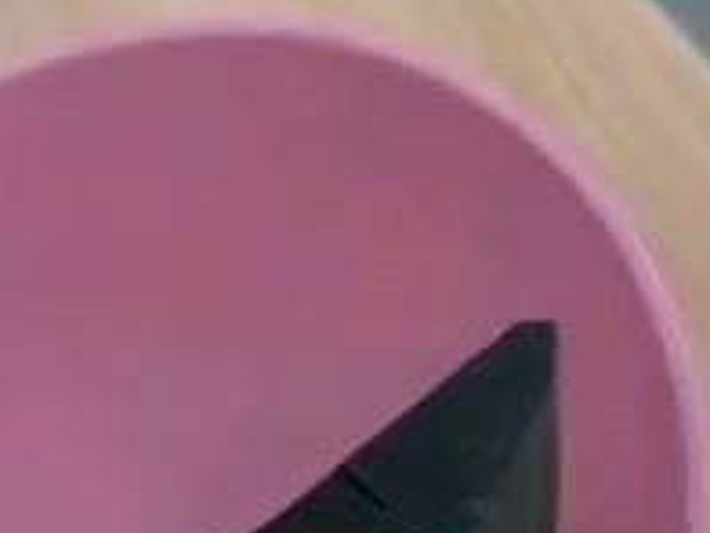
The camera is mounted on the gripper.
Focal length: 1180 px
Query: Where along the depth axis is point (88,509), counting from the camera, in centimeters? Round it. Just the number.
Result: 23
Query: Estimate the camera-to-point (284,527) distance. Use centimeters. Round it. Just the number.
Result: 7
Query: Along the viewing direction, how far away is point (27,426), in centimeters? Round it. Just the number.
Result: 23
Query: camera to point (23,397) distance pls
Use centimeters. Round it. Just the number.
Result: 23
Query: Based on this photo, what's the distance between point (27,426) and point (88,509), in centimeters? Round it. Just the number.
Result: 2
